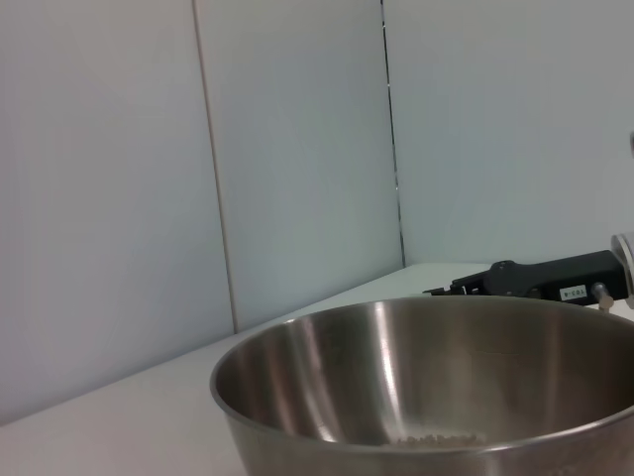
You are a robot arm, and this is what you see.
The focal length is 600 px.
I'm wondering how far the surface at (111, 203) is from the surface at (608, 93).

595 millimeters.

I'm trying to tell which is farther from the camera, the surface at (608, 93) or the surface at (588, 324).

The surface at (608, 93).

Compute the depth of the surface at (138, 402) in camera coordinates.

531 millimeters.

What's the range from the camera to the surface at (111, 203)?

586 millimeters.

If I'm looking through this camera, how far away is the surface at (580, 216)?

792 millimeters.

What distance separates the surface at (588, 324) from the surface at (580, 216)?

520 millimeters.

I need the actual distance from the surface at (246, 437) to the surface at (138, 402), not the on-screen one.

322 millimeters.

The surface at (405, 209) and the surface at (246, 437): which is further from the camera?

The surface at (405, 209).

